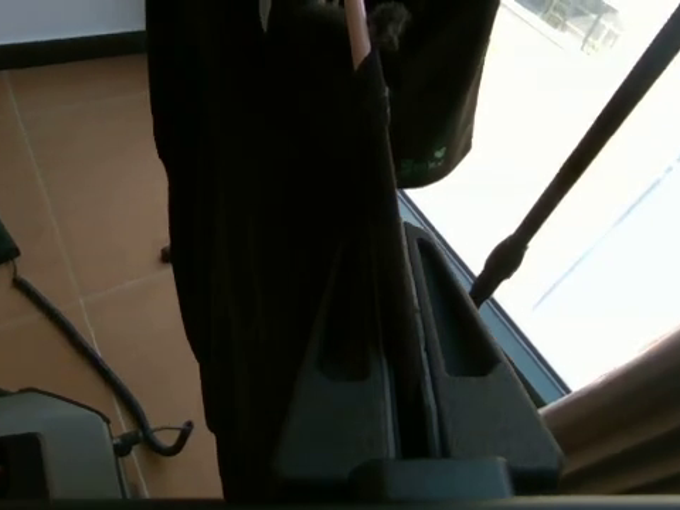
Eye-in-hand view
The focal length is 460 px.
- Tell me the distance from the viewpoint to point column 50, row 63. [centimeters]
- The depth of point column 50, row 63 is 174.5 centimeters.
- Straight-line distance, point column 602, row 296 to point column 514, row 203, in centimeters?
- From point column 602, row 296 to point column 514, row 203 it is 34.1 centimeters.
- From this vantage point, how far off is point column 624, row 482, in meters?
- The camera sees point column 624, row 482 at a depth of 0.874 meters.
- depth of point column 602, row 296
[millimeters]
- Measured from the camera, point column 602, row 296 is 1189 millimeters away.
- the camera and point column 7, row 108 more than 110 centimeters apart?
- yes
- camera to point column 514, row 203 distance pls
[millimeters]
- In camera coordinates, point column 514, row 203 has a depth of 1270 millimeters.
